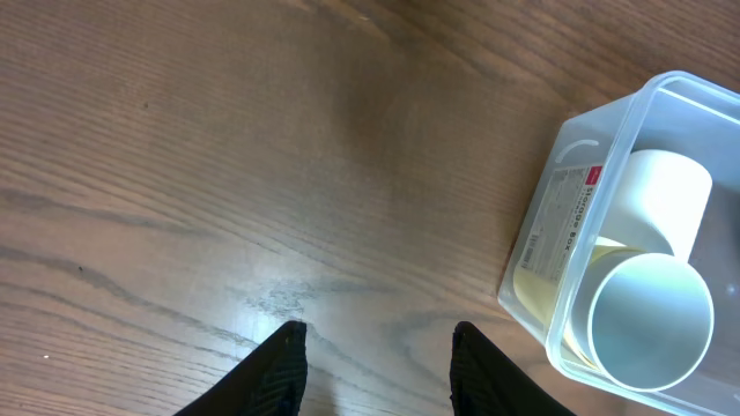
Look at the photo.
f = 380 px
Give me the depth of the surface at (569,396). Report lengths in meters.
Approx. 0.324 meters

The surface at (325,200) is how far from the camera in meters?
Approx. 0.289 meters

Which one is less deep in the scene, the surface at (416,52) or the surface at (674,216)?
The surface at (674,216)

